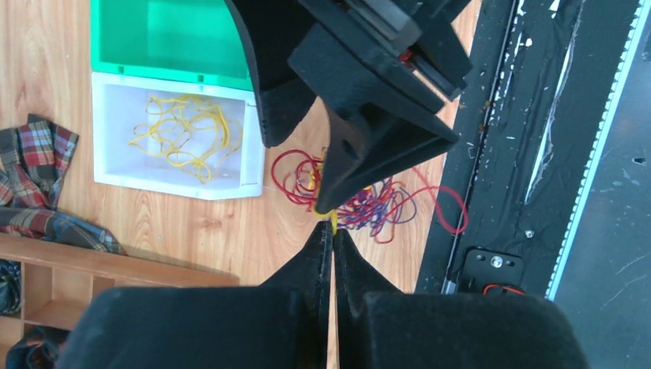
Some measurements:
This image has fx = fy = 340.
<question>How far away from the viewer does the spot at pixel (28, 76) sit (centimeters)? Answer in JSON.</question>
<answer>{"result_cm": 46.6}</answer>
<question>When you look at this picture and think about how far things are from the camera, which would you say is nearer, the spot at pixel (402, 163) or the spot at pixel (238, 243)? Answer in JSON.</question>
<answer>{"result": "spot at pixel (402, 163)"}</answer>
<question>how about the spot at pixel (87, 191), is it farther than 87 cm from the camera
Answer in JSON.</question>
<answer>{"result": false}</answer>
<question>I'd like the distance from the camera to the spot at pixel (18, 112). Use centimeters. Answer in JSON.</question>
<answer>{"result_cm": 47.7}</answer>
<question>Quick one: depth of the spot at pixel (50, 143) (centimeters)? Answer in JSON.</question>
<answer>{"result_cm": 46.7}</answer>
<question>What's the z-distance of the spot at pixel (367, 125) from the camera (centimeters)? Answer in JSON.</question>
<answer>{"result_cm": 9.7}</answer>
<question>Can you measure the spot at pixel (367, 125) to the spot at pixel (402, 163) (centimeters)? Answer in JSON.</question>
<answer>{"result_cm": 7.2}</answer>
